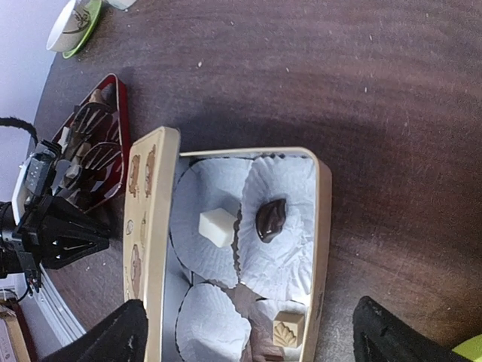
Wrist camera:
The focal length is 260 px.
gap fingertips the chocolate at (271, 219)	3 inches
the open box at (324, 226) offset left or right	right by 2 inches
